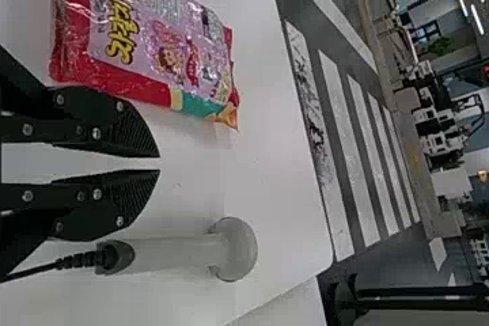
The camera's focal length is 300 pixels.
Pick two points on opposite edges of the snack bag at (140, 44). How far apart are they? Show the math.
Physical span ~ 21.1 cm
Edge pixels: (55, 22), (231, 69)
Apparent span = sqrt((231 - 55)**2 + (69 - 22)**2) = 182 px
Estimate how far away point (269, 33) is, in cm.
65.9
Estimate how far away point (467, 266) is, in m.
9.856
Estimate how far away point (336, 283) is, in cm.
221.8
